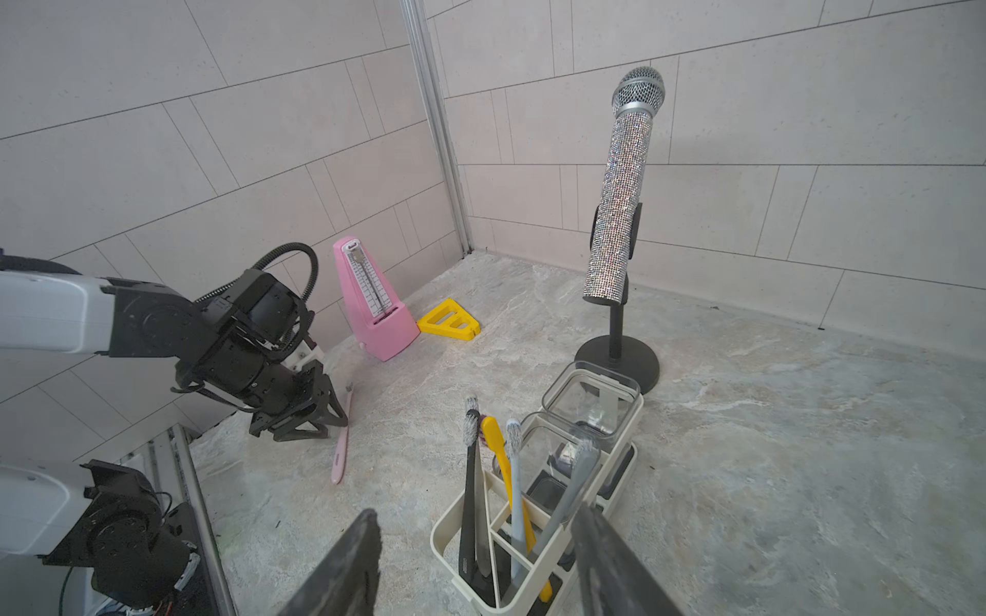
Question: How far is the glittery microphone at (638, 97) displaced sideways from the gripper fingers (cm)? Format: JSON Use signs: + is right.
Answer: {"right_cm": 16}

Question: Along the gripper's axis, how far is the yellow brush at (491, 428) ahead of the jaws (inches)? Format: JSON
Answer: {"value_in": 5}

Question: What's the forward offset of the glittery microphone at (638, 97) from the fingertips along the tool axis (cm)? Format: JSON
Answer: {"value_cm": 35}

